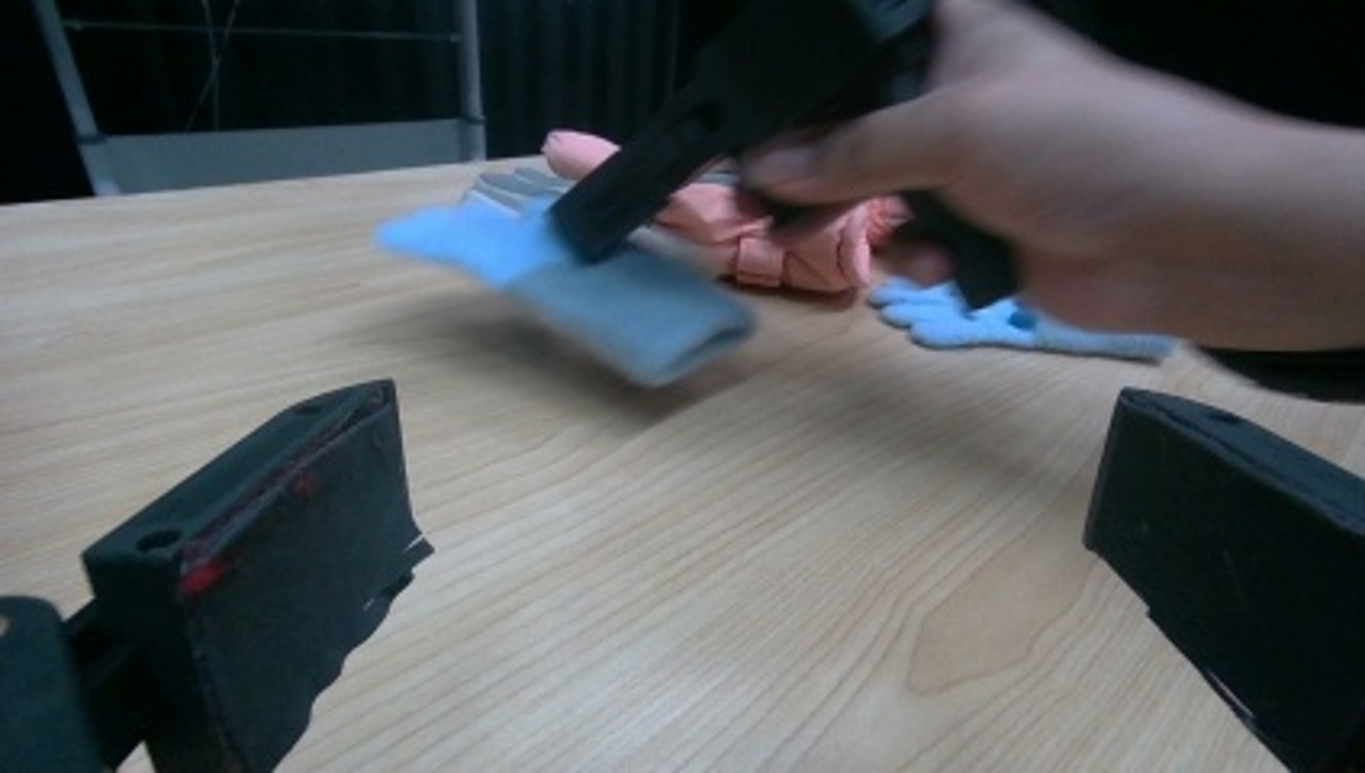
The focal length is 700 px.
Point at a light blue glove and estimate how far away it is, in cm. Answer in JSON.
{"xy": [645, 314], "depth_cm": 23.7}
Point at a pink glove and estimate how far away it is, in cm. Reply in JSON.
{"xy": [709, 217], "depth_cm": 33.2}
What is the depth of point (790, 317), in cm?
32.9
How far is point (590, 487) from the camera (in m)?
0.21
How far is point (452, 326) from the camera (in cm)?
29.0
